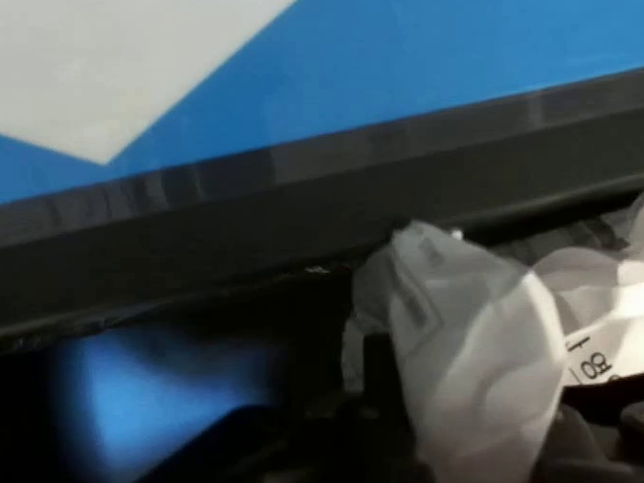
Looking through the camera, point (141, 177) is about 0.14 m away.
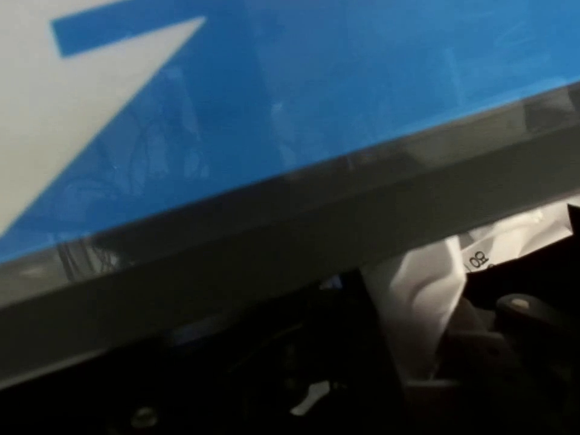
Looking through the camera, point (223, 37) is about 0.09 m away.
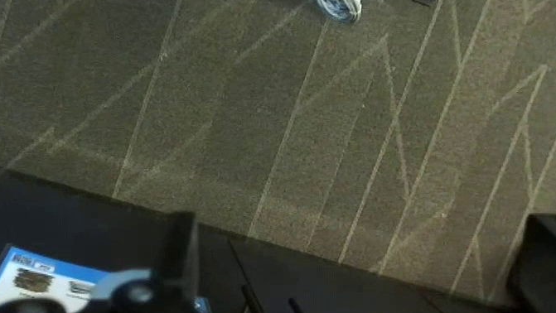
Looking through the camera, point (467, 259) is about 1.45 m away.
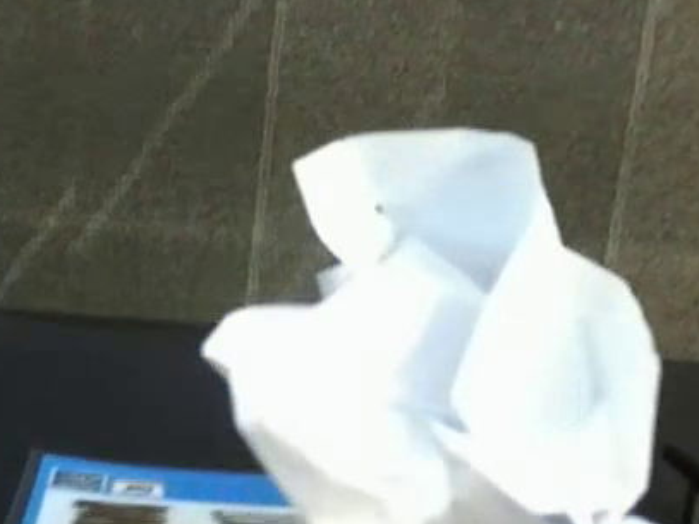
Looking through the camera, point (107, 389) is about 0.81 m away.
